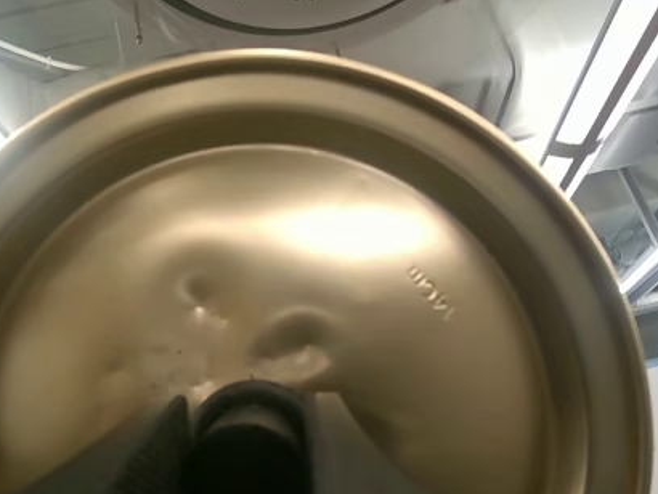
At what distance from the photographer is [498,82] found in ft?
7.064

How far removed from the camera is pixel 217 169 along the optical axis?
146mm

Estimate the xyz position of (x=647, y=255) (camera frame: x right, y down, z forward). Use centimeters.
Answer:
(212.3, 6.1, 416.9)

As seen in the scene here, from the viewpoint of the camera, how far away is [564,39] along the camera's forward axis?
2.167 meters

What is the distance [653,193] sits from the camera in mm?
4406

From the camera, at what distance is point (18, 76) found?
2.464 meters

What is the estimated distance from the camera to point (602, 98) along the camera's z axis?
1934 mm

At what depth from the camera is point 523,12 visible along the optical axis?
87.50 inches

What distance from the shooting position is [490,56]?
2146 millimetres

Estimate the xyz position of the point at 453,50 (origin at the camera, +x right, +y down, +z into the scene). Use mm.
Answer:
(422, -668, 2160)

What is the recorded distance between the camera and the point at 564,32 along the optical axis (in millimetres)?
2181
